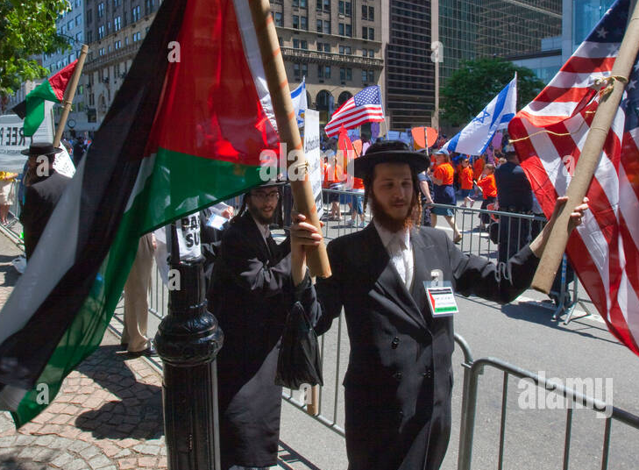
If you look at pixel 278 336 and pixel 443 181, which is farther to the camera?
pixel 443 181

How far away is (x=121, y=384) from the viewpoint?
5327 millimetres

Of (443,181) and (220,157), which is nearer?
(220,157)

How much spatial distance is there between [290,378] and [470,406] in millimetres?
1081

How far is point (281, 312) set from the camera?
12.3ft

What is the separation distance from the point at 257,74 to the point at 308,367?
1.32 m

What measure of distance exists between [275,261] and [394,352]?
1.39m

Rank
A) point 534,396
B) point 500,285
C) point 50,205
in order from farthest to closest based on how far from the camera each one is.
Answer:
point 50,205, point 534,396, point 500,285

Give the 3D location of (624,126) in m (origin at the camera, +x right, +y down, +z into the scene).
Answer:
(1.30, -0.46, 2.56)

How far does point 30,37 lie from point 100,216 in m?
11.1

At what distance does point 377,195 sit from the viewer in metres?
2.70

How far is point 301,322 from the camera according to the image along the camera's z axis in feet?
8.66

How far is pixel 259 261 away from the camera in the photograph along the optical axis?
365 cm

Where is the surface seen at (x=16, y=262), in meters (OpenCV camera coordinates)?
(-4.38, 0.39, 8.58)

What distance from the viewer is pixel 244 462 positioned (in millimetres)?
3648

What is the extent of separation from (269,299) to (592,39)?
7.31 feet

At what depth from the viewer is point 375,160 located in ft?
8.76

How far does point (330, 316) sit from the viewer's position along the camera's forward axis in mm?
2789

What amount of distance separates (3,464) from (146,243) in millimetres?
2670

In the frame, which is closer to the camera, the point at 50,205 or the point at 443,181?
the point at 50,205

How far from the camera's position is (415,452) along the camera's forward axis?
2.62 metres

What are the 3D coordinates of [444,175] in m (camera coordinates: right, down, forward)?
(2.74, -1.31, 13.15)

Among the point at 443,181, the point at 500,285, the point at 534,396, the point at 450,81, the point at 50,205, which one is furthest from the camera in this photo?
the point at 450,81
